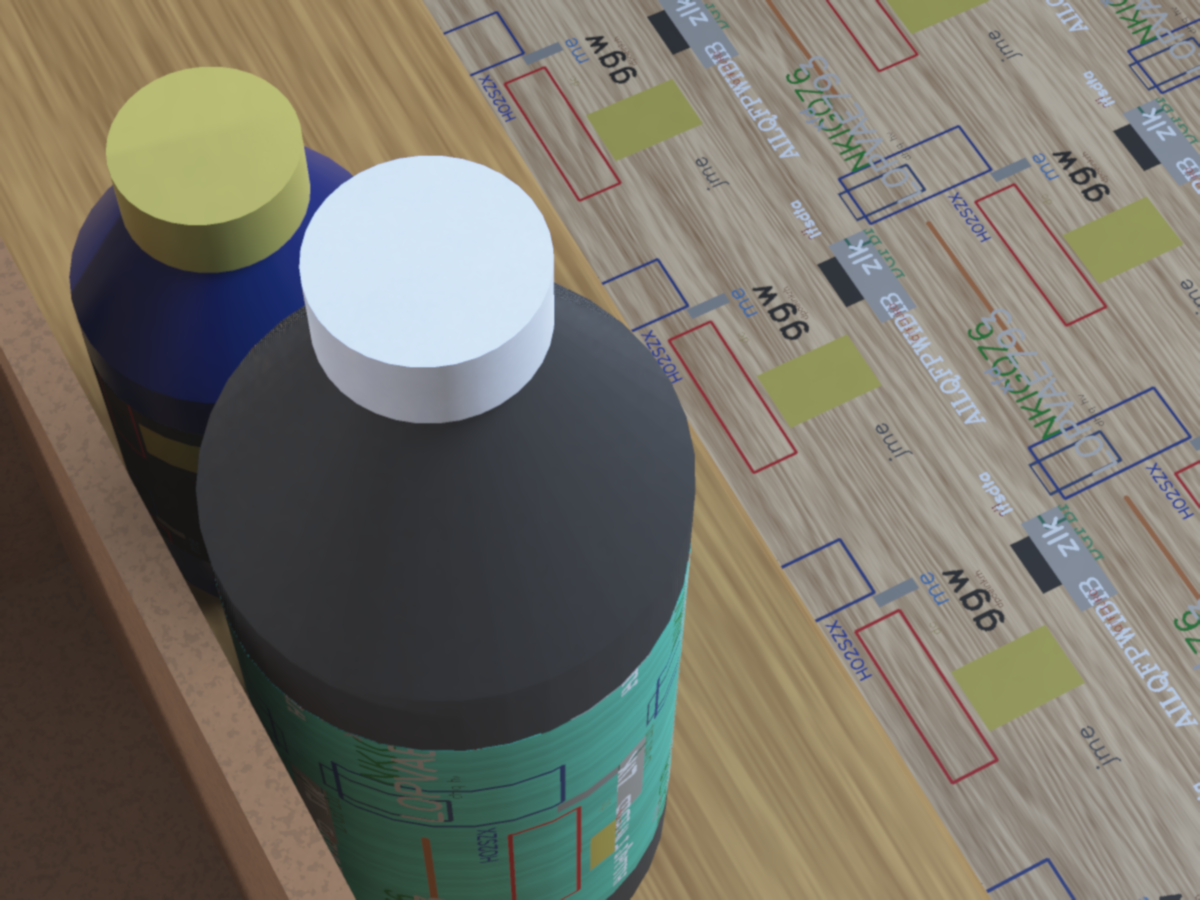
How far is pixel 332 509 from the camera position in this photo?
307mm

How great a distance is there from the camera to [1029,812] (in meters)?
1.159

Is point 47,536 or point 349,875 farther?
point 47,536

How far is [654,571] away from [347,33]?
0.233 meters

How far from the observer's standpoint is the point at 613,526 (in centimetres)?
31.6

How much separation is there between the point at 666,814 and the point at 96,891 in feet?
0.332

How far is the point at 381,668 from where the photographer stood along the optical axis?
1.033ft

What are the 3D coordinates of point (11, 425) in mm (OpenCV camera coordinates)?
(-99, -4, 411)

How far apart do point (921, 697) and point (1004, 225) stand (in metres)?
0.286

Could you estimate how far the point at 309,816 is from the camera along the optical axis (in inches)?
12.14

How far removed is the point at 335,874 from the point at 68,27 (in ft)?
0.894

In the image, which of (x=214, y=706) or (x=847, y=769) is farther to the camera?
(x=847, y=769)

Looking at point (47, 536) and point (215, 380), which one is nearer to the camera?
point (215, 380)

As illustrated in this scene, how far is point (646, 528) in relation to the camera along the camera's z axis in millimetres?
321

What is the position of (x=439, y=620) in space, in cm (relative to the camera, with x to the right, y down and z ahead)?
(-2.0, 2.2, 31.0)

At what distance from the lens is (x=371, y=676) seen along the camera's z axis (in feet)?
1.036

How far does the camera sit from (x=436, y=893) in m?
0.383
